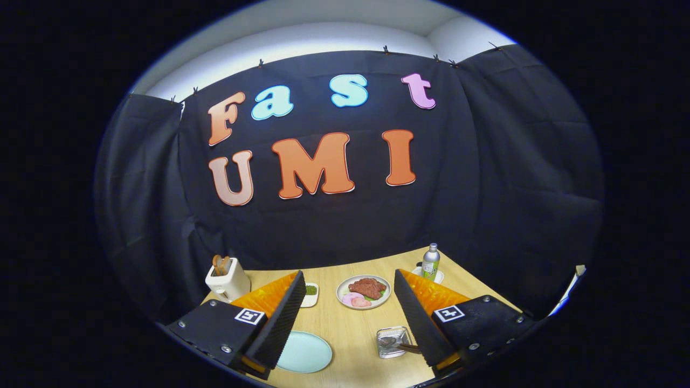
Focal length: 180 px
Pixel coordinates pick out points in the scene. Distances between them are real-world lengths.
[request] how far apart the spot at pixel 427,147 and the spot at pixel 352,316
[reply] It's about 883 millimetres.
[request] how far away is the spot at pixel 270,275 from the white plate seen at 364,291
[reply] It comes to 465 millimetres.
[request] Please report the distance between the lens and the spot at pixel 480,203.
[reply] I'd say 852 millimetres.
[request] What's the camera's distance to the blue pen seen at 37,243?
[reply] I don't see the blue pen anywhere in the frame.
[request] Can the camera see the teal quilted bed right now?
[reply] Nope
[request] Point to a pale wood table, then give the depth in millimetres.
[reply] 350,323, 413 millimetres
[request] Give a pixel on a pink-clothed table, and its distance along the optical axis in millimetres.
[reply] I'd need a view that shows the pink-clothed table, and this one doesn't.
